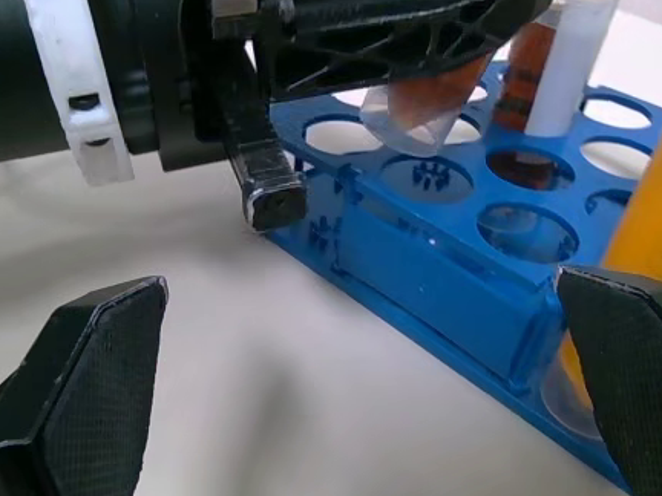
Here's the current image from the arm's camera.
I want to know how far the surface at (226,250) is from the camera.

218 millimetres.

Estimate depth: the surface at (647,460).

79 millimetres.

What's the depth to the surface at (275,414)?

165 millimetres.

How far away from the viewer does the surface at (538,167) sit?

211 millimetres.

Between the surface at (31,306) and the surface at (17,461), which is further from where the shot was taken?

The surface at (31,306).

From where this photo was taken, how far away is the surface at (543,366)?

162 millimetres.

